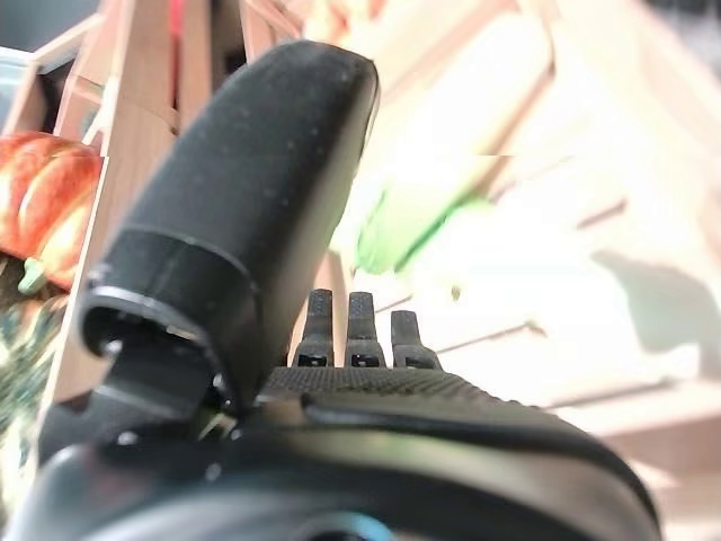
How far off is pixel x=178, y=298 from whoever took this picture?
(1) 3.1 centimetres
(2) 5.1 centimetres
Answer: 2
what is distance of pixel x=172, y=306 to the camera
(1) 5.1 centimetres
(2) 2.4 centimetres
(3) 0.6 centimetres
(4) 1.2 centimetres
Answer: 1
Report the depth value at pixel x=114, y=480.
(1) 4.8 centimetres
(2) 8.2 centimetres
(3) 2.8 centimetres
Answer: 1
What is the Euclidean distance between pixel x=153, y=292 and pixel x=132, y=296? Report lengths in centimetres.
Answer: 0.3 centimetres
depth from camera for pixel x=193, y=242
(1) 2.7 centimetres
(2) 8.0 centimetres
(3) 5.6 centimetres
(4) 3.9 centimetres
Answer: 3
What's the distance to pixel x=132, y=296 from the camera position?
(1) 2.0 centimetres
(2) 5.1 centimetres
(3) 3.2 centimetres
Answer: 2
